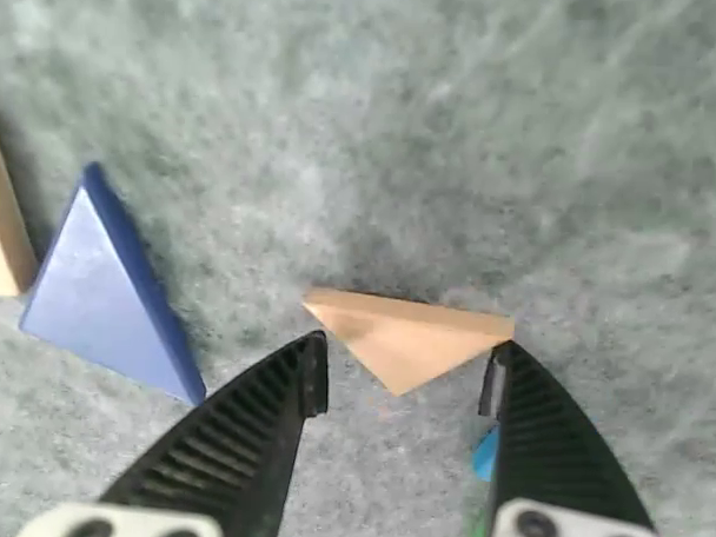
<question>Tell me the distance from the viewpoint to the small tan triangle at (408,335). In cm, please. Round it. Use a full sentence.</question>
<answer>The small tan triangle at (408,335) lies at roughly 13 centimetres from the camera.</answer>
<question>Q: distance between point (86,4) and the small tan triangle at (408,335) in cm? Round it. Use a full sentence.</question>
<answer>Point (86,4) and the small tan triangle at (408,335) sit about 9 centimetres from each other.</answer>
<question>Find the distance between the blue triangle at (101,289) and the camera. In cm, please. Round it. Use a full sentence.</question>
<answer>Along the camera's viewing axis, the blue triangle at (101,289) is 12 centimetres out.</answer>
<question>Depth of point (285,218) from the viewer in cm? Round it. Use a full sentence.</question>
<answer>The depth of point (285,218) is 12 centimetres.</answer>
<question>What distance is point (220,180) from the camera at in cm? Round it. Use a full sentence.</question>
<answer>Point (220,180) is at a depth of 12 centimetres.</answer>
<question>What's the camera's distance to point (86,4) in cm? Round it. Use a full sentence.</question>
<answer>The estimated depth of point (86,4) from the camera is 10 centimetres.</answer>
